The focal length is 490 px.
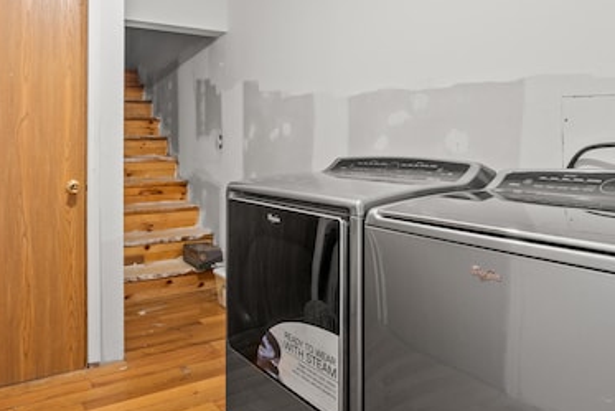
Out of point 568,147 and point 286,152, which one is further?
point 286,152

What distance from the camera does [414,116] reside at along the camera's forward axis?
7.31ft

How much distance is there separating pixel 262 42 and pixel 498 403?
2.51m

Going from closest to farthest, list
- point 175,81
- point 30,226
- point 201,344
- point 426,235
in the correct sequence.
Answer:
point 426,235 < point 30,226 < point 201,344 < point 175,81

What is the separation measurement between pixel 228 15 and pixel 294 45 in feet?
2.81

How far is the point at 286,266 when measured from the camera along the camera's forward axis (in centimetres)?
163

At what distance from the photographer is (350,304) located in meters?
1.44

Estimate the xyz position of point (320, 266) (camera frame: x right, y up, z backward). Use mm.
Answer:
(28, -174, -1505)

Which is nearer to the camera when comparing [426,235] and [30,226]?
[426,235]

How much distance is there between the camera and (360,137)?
2496mm

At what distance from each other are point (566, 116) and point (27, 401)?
92.2 inches

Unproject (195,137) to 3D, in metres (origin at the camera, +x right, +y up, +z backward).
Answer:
(-0.93, 0.56, -3.91)

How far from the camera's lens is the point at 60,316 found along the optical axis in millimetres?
2204

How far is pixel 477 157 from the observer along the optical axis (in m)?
2.01

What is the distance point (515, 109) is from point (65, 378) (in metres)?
2.21

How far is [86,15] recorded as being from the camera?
82.8 inches

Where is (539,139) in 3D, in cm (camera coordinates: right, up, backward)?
(78, 24, -184)

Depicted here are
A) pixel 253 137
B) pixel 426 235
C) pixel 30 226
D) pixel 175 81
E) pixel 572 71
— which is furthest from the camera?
pixel 175 81

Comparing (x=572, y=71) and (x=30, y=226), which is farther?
(x=30, y=226)

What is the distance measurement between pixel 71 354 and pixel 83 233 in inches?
22.5

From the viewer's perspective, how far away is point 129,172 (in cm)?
401

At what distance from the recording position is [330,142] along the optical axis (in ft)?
8.80

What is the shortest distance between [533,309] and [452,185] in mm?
637
